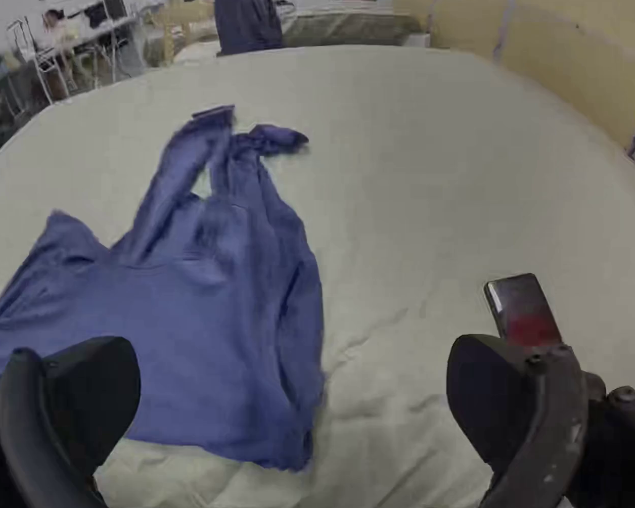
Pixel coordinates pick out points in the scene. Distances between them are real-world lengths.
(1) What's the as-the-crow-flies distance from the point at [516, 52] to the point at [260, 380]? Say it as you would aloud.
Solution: One hundred seventy-seven centimetres
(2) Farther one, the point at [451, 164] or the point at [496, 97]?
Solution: The point at [496, 97]
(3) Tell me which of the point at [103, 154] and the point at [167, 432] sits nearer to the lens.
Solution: The point at [167, 432]
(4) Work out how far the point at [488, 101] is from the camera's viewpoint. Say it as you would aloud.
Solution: Fifty-seven centimetres
